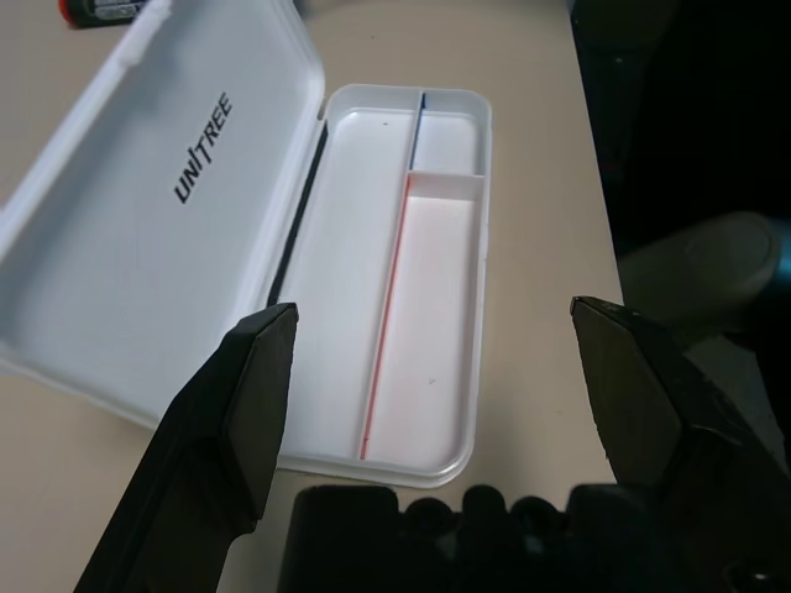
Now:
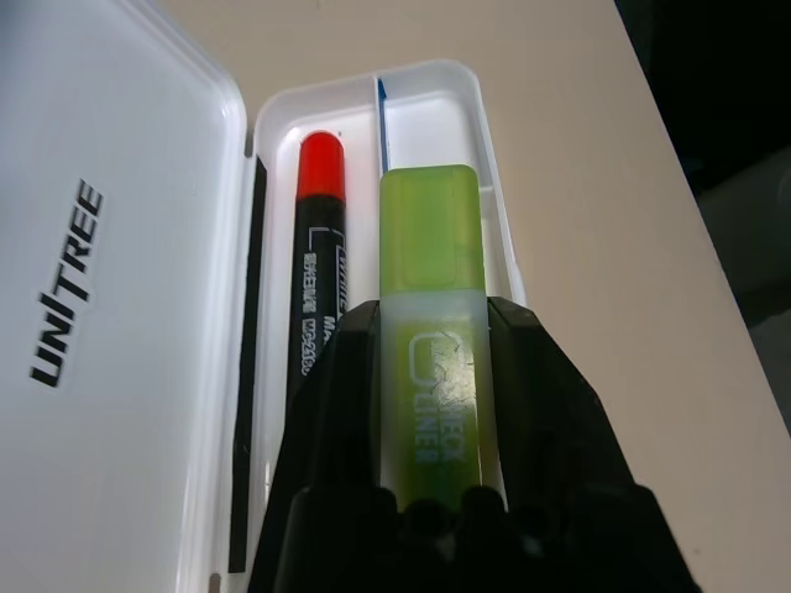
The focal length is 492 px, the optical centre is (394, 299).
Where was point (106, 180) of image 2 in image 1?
[236, 97]
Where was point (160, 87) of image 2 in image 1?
[278, 53]
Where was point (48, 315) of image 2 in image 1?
[190, 162]
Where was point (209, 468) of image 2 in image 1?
[250, 303]
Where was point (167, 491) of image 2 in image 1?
[222, 305]
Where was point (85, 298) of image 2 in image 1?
[209, 161]
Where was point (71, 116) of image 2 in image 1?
[229, 51]
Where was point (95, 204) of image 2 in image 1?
[227, 109]
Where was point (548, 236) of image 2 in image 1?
[515, 221]
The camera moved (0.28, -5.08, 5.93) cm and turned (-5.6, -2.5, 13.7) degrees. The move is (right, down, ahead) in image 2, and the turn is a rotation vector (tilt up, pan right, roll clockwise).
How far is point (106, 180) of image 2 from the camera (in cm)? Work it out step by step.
In image 1: (236, 97)
Lens distortion: small
Corrected for the turn = (236, 97) rotated by (5.6, 2.5, -13.7) degrees = (203, 85)
Disparity in x = 203 - 106 = 97 px
Pixels from centre = 203 - 394 = -191 px
Depth = (focal length × move right - pixels from centre × move ahead) / disparity = (492 × 0.28 - (-191) × 5.93) / 97 = (137.76 - (-1132.63)) / 97 = 1270.39 / 97 = 13.1 cm
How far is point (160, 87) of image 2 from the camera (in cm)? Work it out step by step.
In image 1: (278, 53)
Lens distortion: small
Corrected for the turn = (278, 53) rotated by (5.6, 2.5, -13.7) degrees = (232, 28)
Disparity in x = 232 - 160 = 72 px
Pixels from centre = 232 - 394 = -162 px
Depth = (focal length × move right - pixels from centre × move ahead) / disparity = (492 × 0.28 - (-162) × 5.93) / 72 = (137.76 - (-960.66)) / 72 = 1098.42 / 72 = 15.3 cm
